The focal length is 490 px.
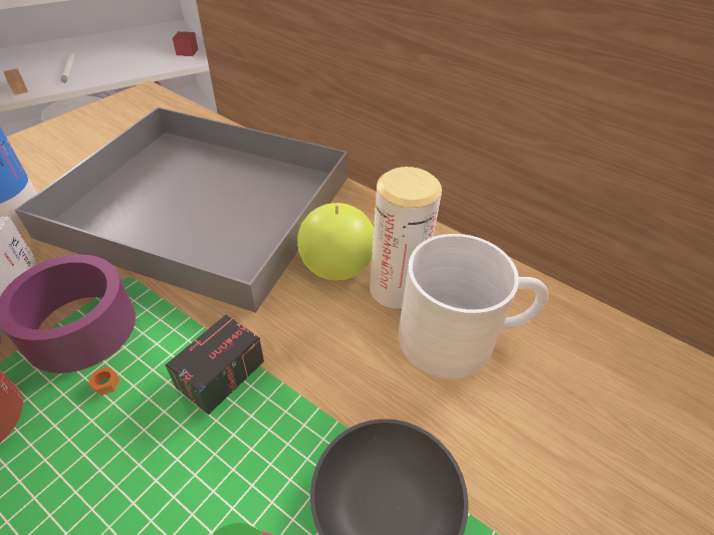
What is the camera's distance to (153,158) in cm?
64.3

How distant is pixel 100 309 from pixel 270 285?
0.497 feet

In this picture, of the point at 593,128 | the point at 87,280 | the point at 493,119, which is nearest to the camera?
the point at 87,280

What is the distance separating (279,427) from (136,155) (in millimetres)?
441

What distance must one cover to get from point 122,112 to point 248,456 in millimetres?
581

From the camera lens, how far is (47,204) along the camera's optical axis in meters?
0.54

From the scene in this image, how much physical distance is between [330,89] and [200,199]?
283mm

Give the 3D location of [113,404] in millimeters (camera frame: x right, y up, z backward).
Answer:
(-198, -111, -398)

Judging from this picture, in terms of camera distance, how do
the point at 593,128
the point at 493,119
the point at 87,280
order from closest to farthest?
the point at 87,280, the point at 593,128, the point at 493,119

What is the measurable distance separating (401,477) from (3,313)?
13.57 inches

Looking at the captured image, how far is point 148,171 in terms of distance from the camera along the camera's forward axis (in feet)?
2.04

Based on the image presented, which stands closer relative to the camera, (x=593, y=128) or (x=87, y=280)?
(x=87, y=280)

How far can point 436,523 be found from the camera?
0.34 m

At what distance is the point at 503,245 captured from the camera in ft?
2.29

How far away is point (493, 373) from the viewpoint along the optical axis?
1.413ft

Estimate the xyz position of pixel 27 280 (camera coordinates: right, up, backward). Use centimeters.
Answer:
(-28.8, -1.1, -42.7)

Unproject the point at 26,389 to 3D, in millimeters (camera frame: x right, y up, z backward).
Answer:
(-274, -102, -405)

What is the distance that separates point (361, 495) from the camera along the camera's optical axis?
0.35m

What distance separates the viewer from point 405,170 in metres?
0.41

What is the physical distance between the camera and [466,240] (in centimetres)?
42.1

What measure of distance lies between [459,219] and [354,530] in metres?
0.49

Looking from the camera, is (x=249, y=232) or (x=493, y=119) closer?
(x=249, y=232)

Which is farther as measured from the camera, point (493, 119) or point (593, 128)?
point (493, 119)
